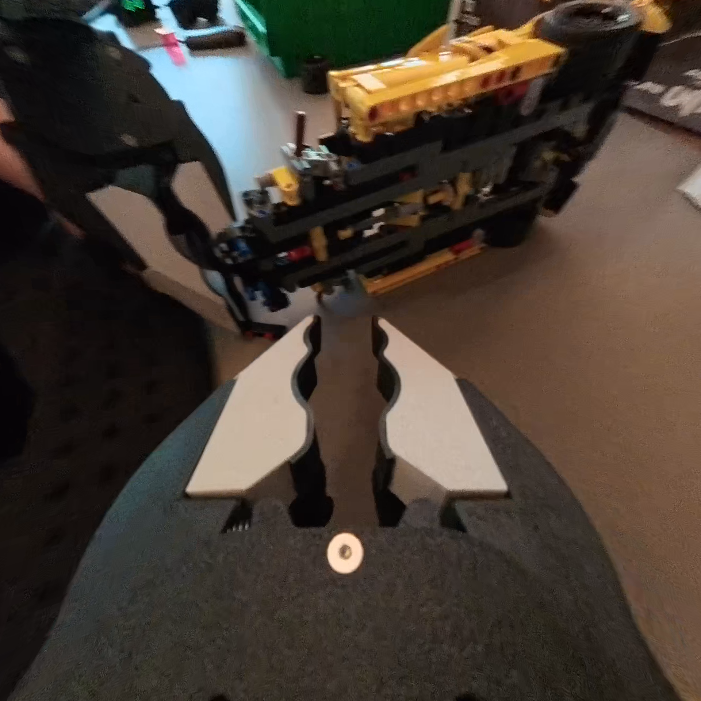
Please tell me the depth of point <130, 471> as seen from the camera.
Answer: 15.0 centimetres
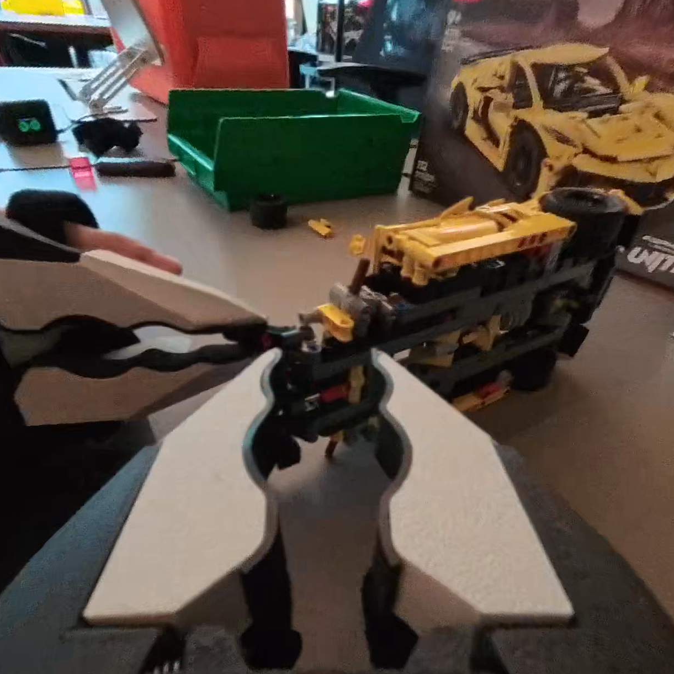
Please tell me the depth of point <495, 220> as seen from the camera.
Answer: 25.3 centimetres
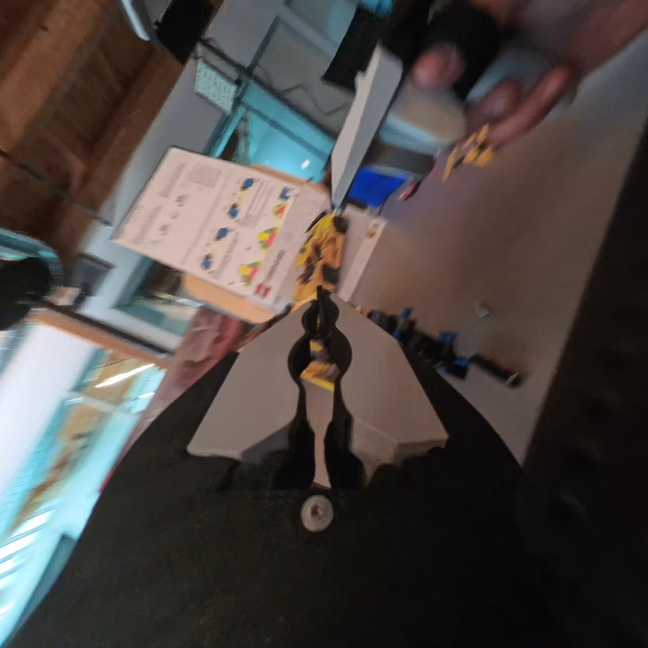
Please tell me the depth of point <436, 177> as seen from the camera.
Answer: 42.2 centimetres
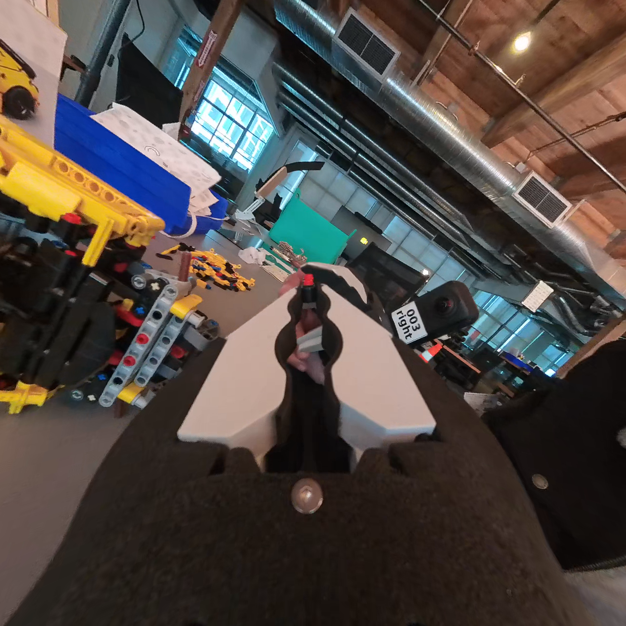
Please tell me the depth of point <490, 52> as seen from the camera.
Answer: 279.7 centimetres
